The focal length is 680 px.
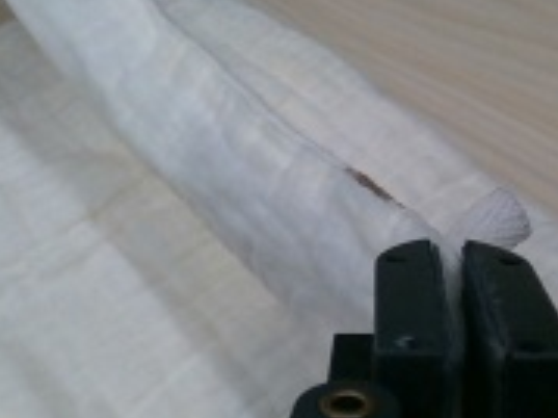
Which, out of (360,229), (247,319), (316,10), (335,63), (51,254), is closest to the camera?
(360,229)

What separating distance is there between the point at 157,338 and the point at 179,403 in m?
0.022

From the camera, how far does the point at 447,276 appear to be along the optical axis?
101 millimetres

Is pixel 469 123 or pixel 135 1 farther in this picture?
pixel 469 123

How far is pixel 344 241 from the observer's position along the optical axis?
12.1cm

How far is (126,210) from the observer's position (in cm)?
23.0

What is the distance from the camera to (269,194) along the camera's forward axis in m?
0.136

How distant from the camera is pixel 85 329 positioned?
20.1 centimetres

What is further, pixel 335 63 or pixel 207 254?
pixel 335 63

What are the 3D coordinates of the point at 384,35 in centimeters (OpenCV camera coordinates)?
(4.3, -6.8, 26.9)

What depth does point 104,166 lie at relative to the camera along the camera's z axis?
0.246 meters

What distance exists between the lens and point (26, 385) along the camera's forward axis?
0.192 metres

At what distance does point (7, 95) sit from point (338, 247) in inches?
8.09

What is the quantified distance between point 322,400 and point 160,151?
0.112 meters

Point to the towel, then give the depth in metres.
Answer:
[107,232], 0.224 metres

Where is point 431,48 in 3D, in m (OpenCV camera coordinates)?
(0.059, -0.062, 0.259)

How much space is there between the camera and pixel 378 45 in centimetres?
26.6

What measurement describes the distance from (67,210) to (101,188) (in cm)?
1.3
